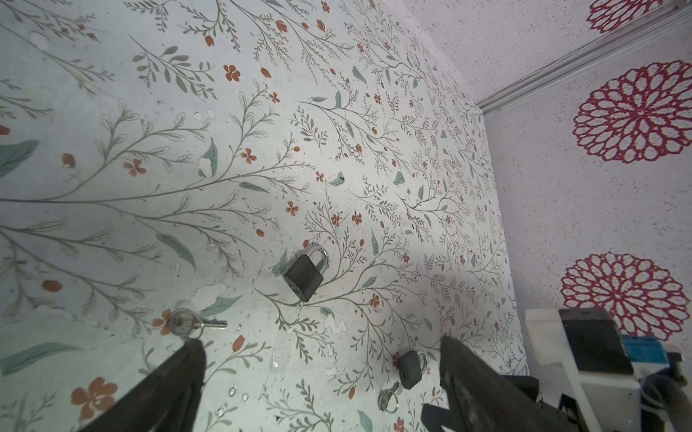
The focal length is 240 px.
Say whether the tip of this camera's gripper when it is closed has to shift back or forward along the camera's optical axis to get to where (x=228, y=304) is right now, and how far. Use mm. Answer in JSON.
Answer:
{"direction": "forward", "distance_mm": 98}

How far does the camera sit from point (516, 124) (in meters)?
0.708

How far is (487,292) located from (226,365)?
0.516m

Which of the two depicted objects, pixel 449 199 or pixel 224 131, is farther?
pixel 449 199

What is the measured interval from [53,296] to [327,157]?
0.246m

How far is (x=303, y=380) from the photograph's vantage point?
0.712 ft

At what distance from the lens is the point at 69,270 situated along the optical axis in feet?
0.467

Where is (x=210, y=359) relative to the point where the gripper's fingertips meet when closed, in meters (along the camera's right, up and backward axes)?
(-0.083, -0.049, -0.083)

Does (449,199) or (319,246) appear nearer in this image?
(319,246)

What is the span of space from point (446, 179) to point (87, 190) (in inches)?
20.31

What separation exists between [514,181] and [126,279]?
0.861m

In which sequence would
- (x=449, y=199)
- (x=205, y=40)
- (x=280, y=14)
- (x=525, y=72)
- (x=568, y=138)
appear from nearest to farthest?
1. (x=205, y=40)
2. (x=280, y=14)
3. (x=449, y=199)
4. (x=568, y=138)
5. (x=525, y=72)

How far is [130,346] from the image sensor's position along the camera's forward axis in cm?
15.2

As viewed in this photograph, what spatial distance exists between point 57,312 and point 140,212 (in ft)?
0.220

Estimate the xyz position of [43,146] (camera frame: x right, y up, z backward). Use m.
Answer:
(-0.172, 0.039, -0.146)

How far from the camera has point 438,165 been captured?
1.555 ft

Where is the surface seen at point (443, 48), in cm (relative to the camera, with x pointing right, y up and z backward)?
(30.4, 39.8, -61.6)

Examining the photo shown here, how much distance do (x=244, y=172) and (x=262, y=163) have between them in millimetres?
22

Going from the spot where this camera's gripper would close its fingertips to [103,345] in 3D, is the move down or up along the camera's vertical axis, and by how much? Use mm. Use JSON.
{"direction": "down", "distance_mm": 23}

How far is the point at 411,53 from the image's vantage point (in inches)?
19.82

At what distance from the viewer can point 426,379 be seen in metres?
0.322

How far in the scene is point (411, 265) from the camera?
35.3 cm

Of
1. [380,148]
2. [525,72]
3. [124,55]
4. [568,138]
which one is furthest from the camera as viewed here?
[525,72]

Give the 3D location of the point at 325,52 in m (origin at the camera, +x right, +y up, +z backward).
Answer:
(0.001, 0.208, -0.331)

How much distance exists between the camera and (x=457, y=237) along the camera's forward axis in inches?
18.18

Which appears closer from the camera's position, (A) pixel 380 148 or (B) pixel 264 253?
(B) pixel 264 253

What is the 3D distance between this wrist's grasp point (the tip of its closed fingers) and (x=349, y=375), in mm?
189
